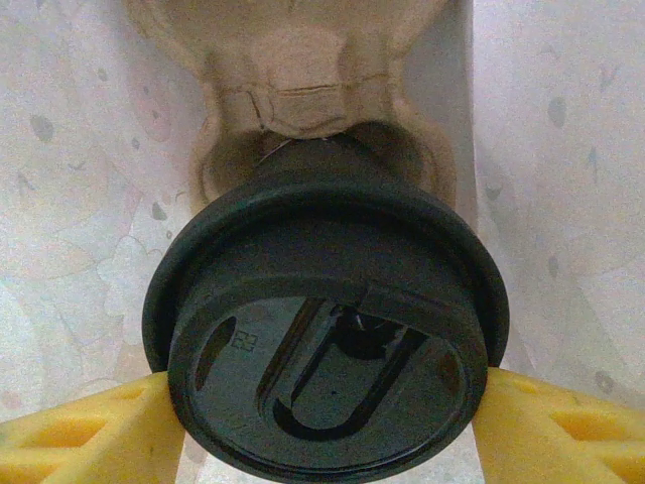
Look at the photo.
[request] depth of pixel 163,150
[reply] 15.4 cm
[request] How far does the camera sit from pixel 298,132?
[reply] 13.8 cm
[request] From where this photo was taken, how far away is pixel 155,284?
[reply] 8.4 cm
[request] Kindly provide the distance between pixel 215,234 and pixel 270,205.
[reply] 1.3 cm
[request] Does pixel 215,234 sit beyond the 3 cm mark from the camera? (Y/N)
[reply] Y
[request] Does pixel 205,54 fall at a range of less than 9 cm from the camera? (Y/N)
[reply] N
